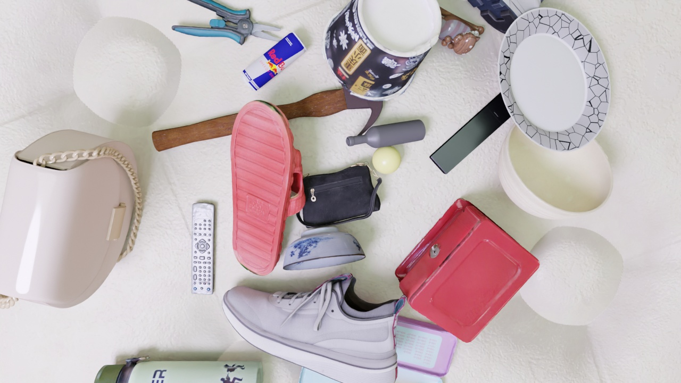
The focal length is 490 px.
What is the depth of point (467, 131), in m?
0.68
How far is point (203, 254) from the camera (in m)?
0.70
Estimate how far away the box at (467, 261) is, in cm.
67.0
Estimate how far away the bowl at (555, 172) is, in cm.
65.7
